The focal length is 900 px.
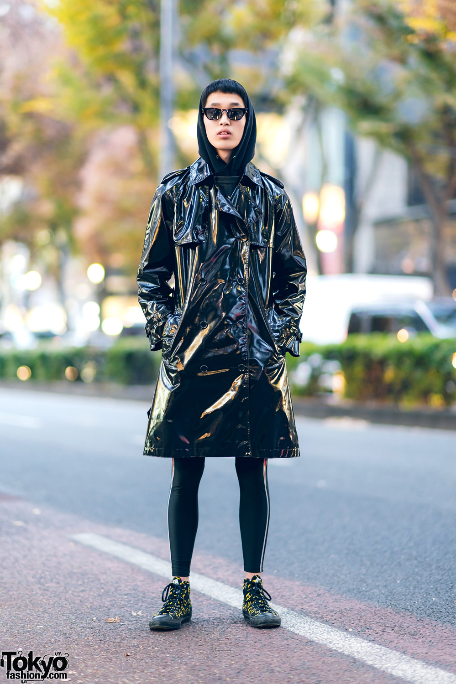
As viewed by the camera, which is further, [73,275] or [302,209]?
[73,275]

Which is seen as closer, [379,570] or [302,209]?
[379,570]

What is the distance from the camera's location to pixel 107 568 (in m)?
4.50

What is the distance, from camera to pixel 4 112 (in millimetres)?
29266

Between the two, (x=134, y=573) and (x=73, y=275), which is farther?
(x=73, y=275)

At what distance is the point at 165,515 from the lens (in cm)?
594

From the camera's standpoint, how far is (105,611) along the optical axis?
12.3 ft

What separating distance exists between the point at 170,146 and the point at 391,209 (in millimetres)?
13948

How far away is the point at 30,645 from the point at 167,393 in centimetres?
105

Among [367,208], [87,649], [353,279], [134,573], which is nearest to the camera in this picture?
[87,649]

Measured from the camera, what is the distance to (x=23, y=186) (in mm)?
34656

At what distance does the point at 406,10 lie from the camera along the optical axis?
11.4 meters

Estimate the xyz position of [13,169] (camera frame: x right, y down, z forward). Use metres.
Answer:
(-7.53, -6.03, 31.34)

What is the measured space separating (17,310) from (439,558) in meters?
57.5

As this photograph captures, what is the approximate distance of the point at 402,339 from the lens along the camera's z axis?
50.2 feet

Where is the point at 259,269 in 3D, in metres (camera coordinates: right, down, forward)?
(0.12, -0.28, 3.43)

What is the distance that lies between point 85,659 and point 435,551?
2.36 metres

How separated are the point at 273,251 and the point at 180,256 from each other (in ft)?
1.23

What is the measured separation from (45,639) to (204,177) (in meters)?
1.85

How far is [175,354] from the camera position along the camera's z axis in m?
3.39

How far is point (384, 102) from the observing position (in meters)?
16.9

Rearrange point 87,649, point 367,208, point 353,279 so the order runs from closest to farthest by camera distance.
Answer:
point 87,649
point 353,279
point 367,208

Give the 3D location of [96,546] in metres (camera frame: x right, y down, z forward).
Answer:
(-0.74, 1.15, 5.01)
